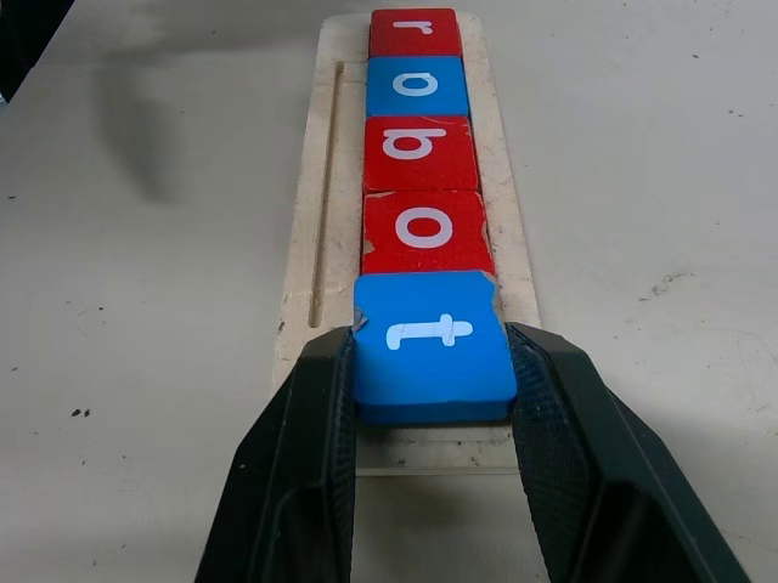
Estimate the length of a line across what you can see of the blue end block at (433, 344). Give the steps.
Real size ≈ 3.0 cm
Opposite edges: (432, 273), (436, 422)
Size in the image = sqrt((436 - 432)^2 + (422 - 273)^2) = 149 px
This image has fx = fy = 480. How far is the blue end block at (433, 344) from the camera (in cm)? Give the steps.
Depth = focal length * real size / size in the image = 480 * 3.0 / 149 = 9.7 cm
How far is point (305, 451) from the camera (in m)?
0.062
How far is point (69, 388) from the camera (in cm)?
10.9
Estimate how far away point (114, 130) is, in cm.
15.9
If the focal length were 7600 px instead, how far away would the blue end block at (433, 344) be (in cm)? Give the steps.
Depth = focal length * real size / size in the image = 7600 * 3.0 / 149 = 153.0 cm
